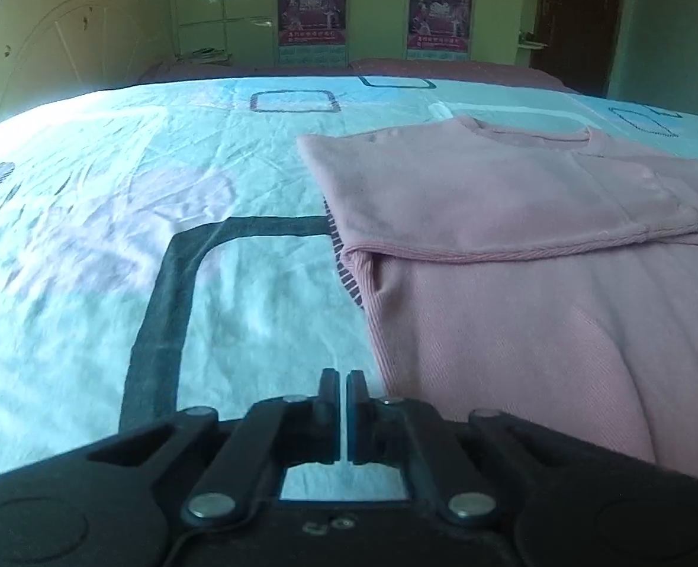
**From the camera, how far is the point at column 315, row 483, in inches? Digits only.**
5.7

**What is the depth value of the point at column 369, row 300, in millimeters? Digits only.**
213

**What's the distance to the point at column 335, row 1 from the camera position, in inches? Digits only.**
82.3

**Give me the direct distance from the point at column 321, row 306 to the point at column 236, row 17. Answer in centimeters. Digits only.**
246.6

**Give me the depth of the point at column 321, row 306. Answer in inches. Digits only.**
8.6

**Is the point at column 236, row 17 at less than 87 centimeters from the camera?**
nope

